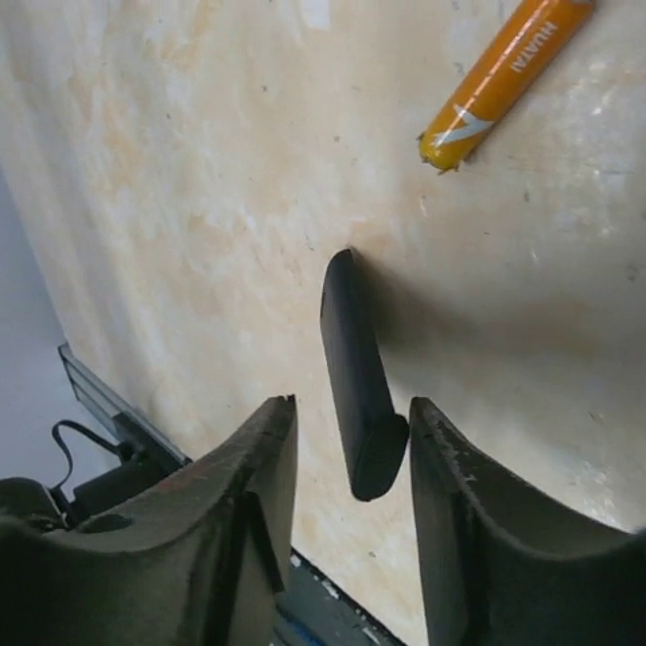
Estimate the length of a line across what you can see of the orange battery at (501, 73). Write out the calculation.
Real size: about 1.0 cm
Endpoints: (481, 56), (524, 93)
Size in the image = sqrt((524 - 481)^2 + (93 - 56)^2) = 57 px
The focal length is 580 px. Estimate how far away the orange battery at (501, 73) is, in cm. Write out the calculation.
Depth = focal length * real size / size in the image = 580 * 1.0 / 57 = 10.2 cm
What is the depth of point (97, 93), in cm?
29.1
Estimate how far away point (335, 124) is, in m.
0.159
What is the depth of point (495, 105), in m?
0.110
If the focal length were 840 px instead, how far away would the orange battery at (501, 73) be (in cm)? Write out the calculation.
Depth = focal length * real size / size in the image = 840 * 1.0 / 57 = 14.7 cm
